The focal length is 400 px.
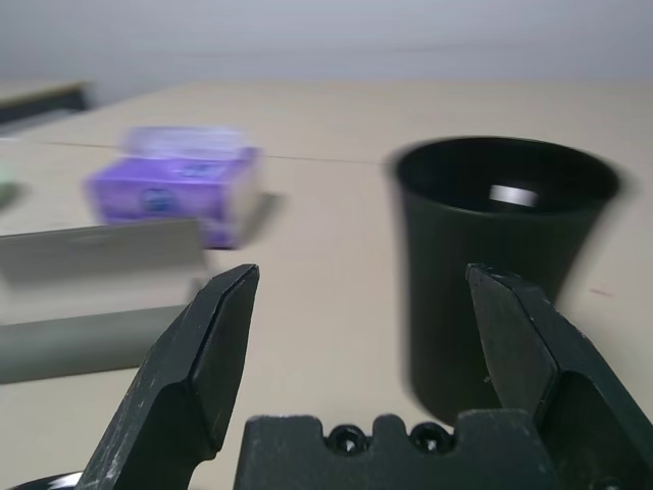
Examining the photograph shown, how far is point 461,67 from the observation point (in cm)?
100.8

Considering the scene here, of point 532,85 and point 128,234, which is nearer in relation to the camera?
point 128,234

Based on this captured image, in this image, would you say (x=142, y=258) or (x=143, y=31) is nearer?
(x=142, y=258)

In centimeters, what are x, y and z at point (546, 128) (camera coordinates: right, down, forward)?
(33.5, -17.6, 59.7)

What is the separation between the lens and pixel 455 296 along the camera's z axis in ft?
0.473

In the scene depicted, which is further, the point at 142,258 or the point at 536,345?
the point at 142,258

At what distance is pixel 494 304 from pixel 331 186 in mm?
353

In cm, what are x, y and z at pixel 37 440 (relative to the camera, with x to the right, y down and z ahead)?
(-13.8, 9.4, 19.2)

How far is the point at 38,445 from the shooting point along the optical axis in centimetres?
19.0

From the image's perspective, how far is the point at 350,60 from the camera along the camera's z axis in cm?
110.0

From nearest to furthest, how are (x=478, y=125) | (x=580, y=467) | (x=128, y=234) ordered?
(x=580, y=467)
(x=128, y=234)
(x=478, y=125)

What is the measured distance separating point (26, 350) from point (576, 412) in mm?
259

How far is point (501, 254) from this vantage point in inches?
4.94

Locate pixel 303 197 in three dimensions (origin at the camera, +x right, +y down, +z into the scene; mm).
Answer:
(-20, -50, 425)

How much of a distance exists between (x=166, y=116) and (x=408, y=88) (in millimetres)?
543

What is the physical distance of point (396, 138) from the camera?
23.30 inches

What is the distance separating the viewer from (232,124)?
72.7cm

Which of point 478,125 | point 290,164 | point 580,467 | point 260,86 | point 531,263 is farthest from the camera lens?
point 260,86

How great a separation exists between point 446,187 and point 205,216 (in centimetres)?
20.5

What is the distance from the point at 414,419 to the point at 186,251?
189 millimetres

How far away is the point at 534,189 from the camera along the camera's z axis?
0.573 feet

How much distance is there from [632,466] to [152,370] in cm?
8.5

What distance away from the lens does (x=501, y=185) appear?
181 millimetres
